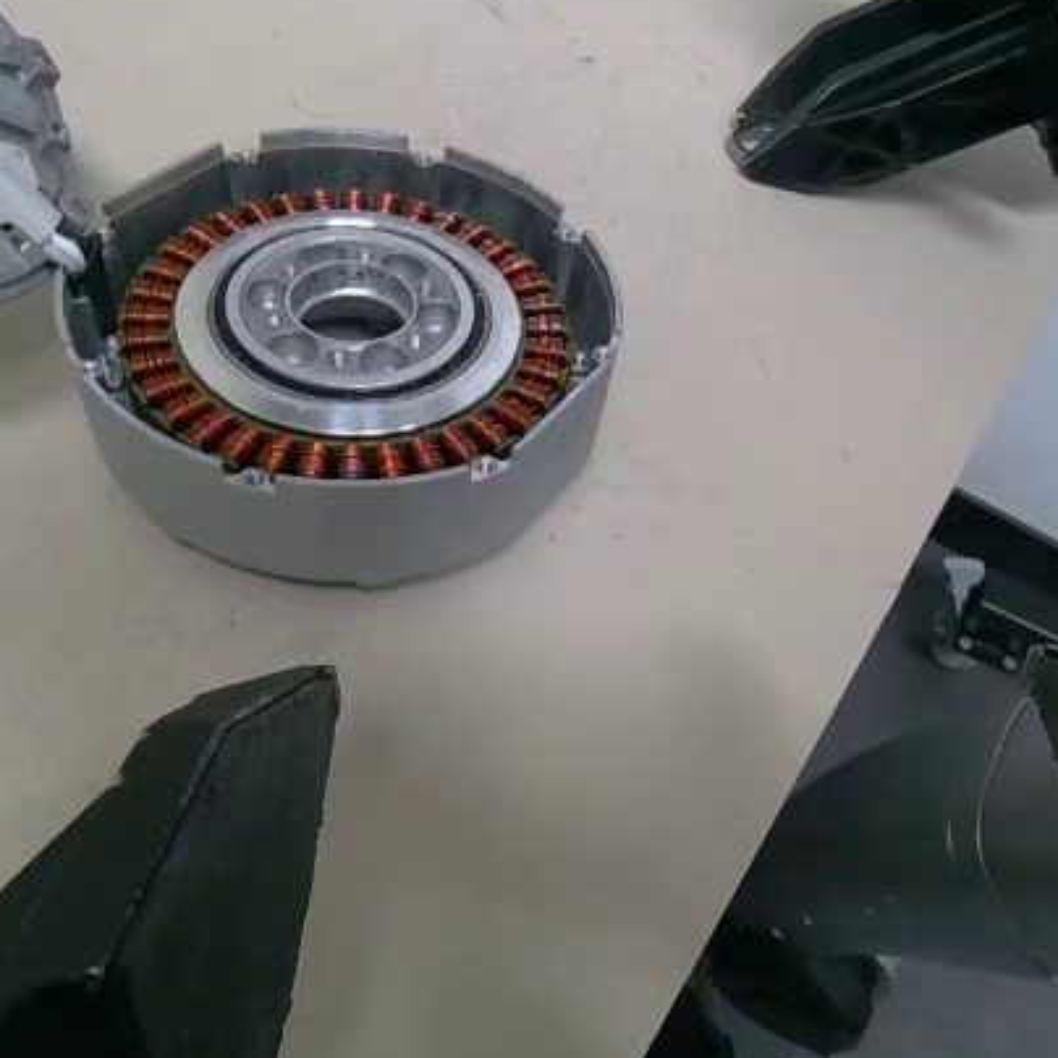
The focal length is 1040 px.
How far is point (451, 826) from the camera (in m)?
0.146
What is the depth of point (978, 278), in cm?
24.7
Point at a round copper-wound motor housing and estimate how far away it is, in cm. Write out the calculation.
Pixel: (341, 339)
Endpoints: (61, 283), (595, 423)
Size in pixels = sqrt((595 - 61)**2 + (423 - 283)**2) = 552 px
Physical size ~ 8.8 cm
Distance = focal length * physical size / size in pixels = 1040 * 8.8 / 552 = 16.6 cm
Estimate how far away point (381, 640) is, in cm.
16.1
